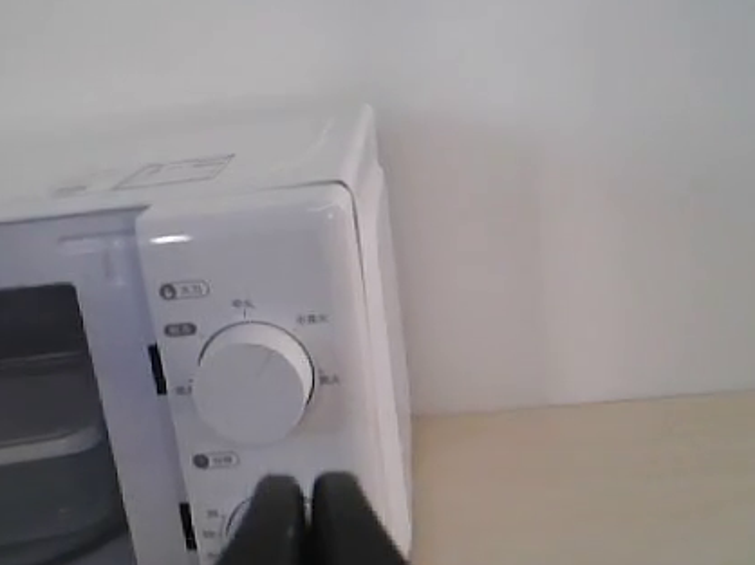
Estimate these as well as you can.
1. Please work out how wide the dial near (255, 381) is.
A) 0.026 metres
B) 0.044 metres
B
